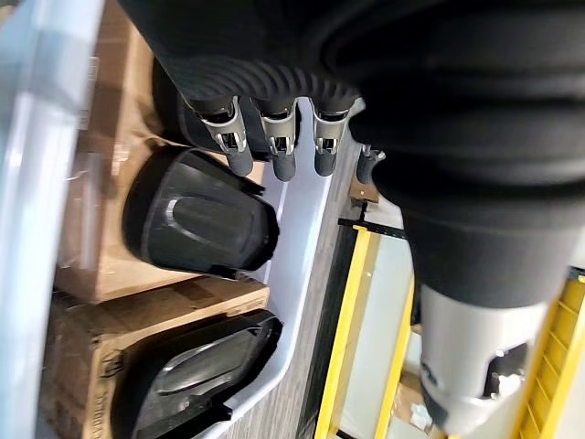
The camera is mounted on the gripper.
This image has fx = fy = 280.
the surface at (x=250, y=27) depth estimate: 6.4 cm
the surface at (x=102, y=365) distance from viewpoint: 26.6 cm
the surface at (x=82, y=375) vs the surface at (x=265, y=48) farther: the surface at (x=82, y=375)
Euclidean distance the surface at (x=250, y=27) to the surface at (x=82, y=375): 32.7 cm
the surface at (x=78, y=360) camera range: 26.8 cm
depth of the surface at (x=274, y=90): 9.1 cm
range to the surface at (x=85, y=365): 26.3 cm
